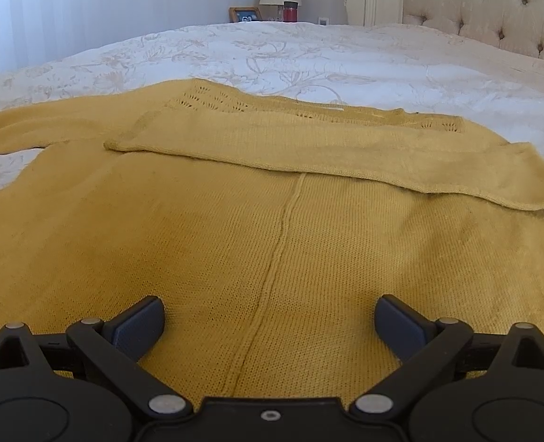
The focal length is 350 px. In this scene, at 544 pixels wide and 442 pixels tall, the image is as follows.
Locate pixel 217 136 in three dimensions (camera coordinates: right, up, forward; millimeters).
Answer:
(-42, 64, 261)

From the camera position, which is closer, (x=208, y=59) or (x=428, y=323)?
(x=428, y=323)

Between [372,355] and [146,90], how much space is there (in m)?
0.359

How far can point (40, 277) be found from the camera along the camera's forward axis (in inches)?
5.33

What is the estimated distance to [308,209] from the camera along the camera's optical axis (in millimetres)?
189

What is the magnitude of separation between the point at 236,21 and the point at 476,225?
1668 mm

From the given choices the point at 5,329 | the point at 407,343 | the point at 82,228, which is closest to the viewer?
the point at 5,329

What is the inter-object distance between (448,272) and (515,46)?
1248mm

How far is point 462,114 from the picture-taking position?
0.354m

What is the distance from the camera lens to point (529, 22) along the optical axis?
817mm

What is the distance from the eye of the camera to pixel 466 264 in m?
0.146

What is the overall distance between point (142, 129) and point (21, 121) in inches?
6.49

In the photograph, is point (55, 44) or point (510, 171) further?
point (55, 44)

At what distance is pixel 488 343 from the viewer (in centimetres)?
7.7

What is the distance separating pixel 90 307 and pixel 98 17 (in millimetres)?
1405

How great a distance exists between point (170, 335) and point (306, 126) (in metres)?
0.204

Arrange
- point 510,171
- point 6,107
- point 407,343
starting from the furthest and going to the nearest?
point 6,107, point 510,171, point 407,343

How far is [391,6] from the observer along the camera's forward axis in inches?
46.35

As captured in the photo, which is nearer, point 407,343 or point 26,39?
point 407,343

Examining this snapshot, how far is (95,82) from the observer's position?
0.401m

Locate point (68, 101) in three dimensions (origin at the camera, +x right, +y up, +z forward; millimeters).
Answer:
(-234, 137, 340)

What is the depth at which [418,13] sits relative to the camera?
1108 millimetres

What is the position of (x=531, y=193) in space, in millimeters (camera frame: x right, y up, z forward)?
(188, 20, 204)
